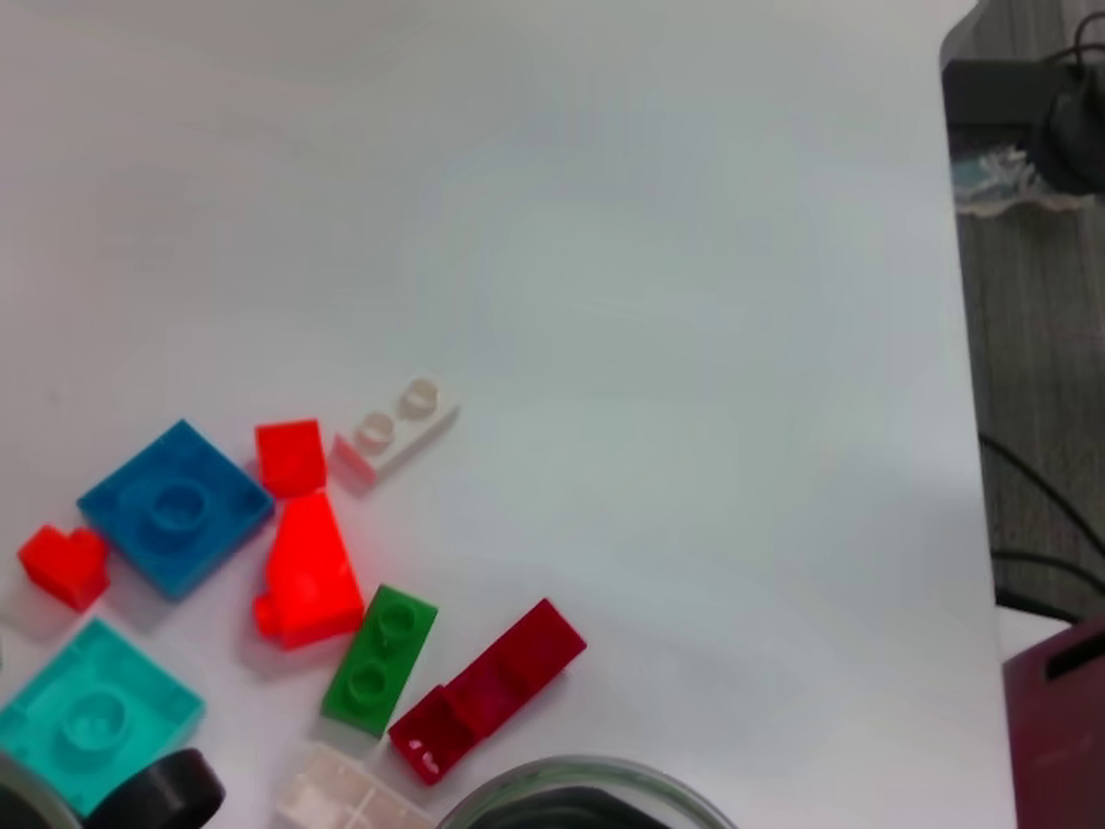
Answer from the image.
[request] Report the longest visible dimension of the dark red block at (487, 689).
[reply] around 1.9 inches
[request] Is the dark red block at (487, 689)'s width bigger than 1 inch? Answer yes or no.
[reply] no
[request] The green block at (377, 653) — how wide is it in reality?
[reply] around 0.6 inches
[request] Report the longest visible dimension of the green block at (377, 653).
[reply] around 1.2 inches
